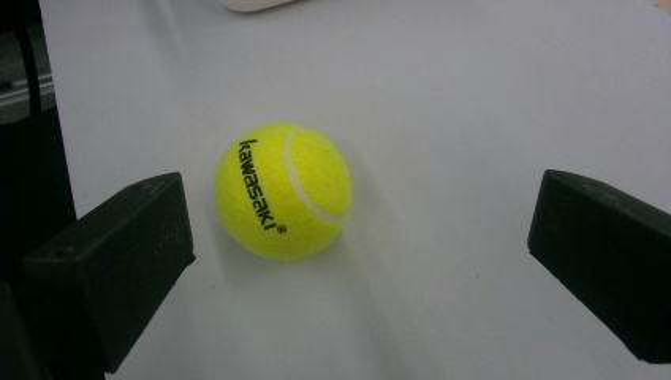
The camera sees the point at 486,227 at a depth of twenty centimetres.
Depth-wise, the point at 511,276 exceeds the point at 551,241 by eleven centimetres.
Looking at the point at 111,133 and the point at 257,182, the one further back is the point at 111,133.
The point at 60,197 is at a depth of thirty-one centimetres.
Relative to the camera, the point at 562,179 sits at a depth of eight centimetres.
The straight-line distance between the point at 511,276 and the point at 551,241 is twelve centimetres.
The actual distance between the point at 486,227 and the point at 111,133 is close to twenty-five centimetres.
